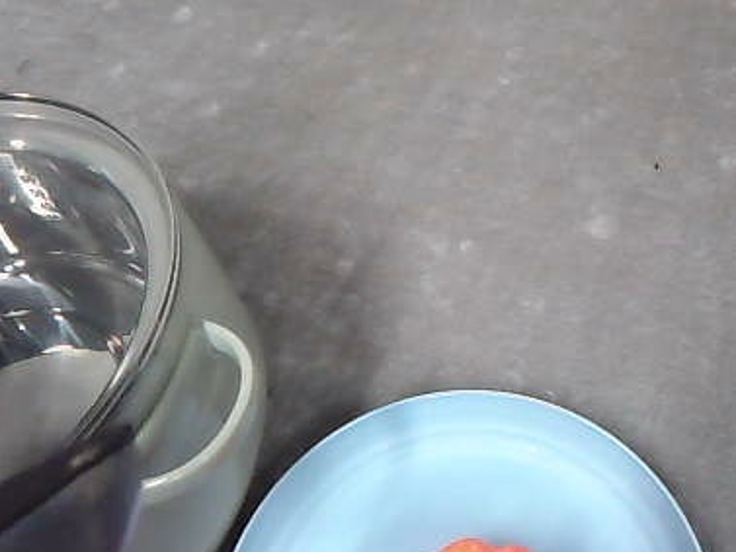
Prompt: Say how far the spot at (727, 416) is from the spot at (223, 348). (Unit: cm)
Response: I'd say 23.3 centimetres.

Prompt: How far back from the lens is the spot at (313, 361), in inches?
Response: That's 18.2 inches.

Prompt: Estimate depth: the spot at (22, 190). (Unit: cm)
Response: 42.3 centimetres from the camera.

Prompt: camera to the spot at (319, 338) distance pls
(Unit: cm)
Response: I'd say 46.9 centimetres.

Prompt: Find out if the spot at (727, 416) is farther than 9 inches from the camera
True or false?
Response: true

